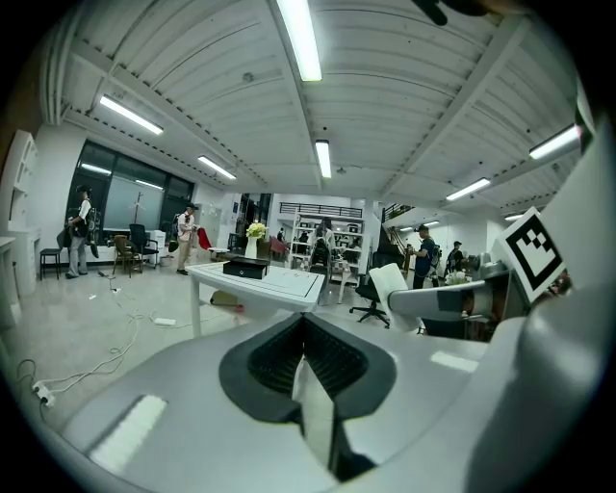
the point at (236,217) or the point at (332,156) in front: The point at (332,156)
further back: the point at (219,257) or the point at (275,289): The point at (219,257)
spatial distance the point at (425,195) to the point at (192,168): 7.31 meters
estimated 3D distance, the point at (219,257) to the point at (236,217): 1.74 meters
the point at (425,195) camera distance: 3.57 meters
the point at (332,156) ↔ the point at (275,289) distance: 3.07 meters
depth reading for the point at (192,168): 3.60 meters
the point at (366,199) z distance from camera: 4.21 meters
